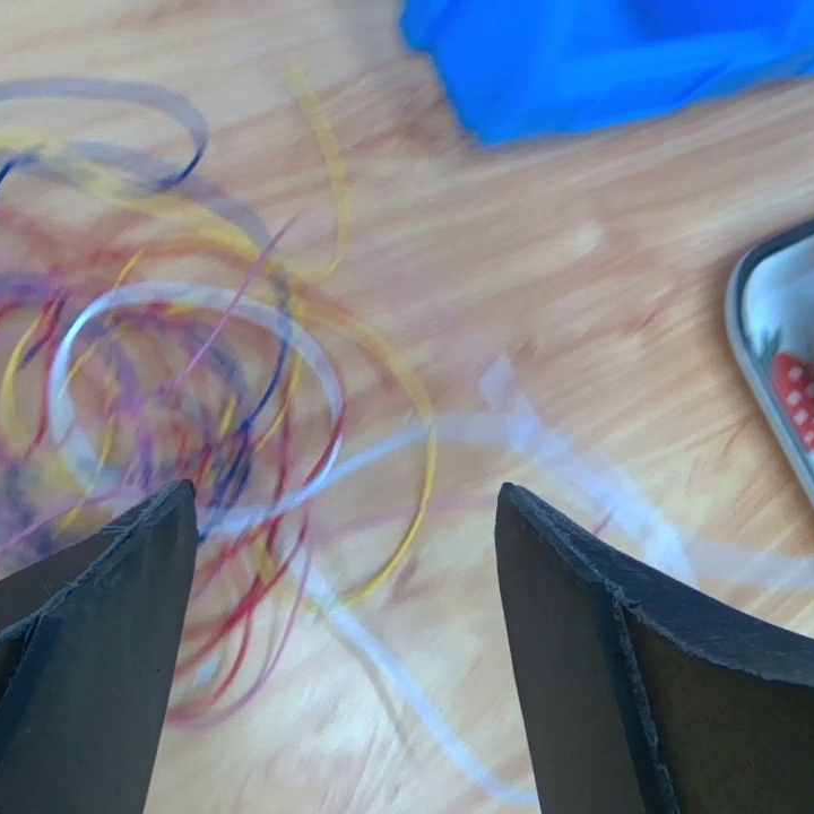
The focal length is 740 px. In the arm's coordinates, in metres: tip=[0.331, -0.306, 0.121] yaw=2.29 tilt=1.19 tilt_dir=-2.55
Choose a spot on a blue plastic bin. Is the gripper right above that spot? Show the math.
Blue plastic bin: at (556, 66)
Where the gripper would land: (245, 558)
Error right in the picture ≈ 0.088 m
Error up in the picture ≈ 0.167 m
Picture right, in the arm's axes = (cos(yaw), sin(yaw)) = (cos(2.29), sin(2.29)) = (-0.659, 0.752)
Picture up, in the arm's axes = (-sin(yaw), cos(yaw)) = (-0.752, -0.659)
Move = error right · picture right + error up · picture up = 0.088 · (-0.659, 0.752) + 0.167 · (-0.752, -0.659) = (-0.184, -0.044) m
Goal = tip + move = (0.331, -0.306) + (-0.184, -0.044) = (0.147, -0.350) m
Length of the move = √((-0.184)² + (-0.044)²) = 0.189 m
Lined up (within 0.02 m)? 0.189 ≥ 0.02, so no
